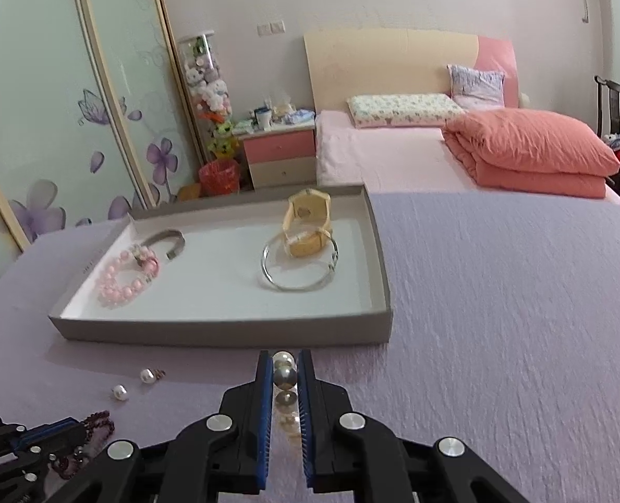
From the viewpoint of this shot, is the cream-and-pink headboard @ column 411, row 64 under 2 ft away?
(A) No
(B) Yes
(A)
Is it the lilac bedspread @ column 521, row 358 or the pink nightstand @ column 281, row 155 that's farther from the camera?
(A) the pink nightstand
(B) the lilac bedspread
(A)
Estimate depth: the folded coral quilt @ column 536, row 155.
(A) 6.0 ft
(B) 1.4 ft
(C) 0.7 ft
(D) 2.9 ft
(D)
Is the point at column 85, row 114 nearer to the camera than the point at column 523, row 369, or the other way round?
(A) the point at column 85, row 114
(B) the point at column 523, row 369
(B)
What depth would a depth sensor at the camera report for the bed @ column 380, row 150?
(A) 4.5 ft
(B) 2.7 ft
(A)
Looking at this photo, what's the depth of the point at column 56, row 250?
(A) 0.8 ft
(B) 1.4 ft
(B)
